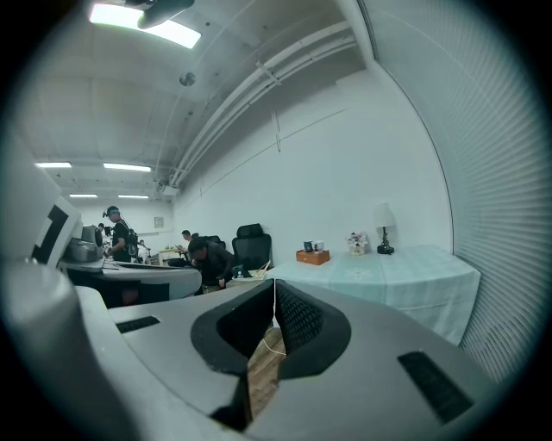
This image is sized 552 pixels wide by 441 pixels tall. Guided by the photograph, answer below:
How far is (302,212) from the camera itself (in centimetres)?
135.4

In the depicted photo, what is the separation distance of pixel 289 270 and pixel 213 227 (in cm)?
222.5

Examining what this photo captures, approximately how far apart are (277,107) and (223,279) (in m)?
2.305

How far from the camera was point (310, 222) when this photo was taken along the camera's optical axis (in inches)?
51.21

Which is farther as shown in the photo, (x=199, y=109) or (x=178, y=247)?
(x=178, y=247)

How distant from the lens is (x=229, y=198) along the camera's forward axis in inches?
85.92

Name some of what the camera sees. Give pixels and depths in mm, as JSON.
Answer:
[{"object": "lamp", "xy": [384, 226], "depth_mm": 789}, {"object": "small ornament", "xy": [355, 243], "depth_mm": 879}, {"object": "table", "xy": [388, 271], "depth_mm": 529}]

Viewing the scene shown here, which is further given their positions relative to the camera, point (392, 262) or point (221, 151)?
point (221, 151)

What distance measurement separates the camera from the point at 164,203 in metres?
4.838

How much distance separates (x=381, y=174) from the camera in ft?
2.871

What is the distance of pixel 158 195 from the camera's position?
450.5 centimetres

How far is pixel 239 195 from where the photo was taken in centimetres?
200.8

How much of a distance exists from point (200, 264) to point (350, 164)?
197.1 cm

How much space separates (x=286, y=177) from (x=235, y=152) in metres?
1.260

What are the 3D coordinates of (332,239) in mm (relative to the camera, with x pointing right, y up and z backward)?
(529, -195, -1161)

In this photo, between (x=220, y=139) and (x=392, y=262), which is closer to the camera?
(x=392, y=262)

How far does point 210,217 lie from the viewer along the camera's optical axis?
267.3 cm

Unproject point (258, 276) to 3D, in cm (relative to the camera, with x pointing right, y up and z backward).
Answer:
(-20.3, -65.6, -142.3)
